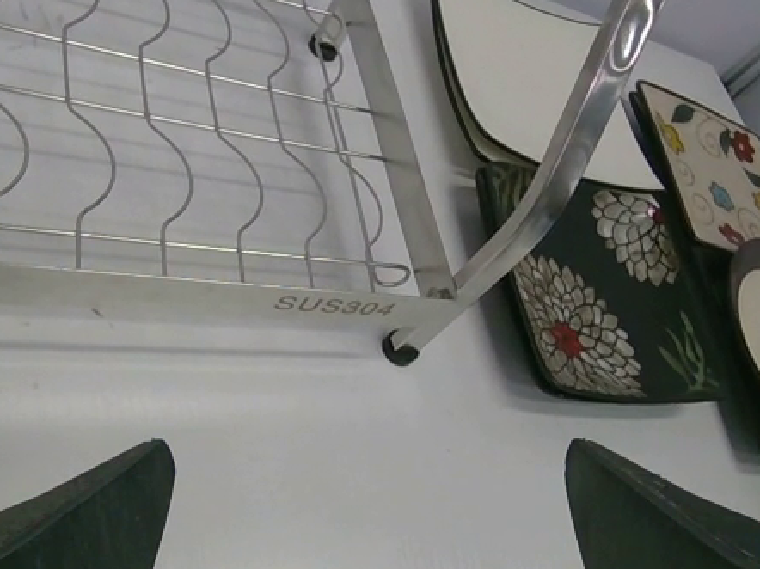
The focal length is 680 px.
How far does the rack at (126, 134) sit from the gripper fingertips?
about 325 millimeters
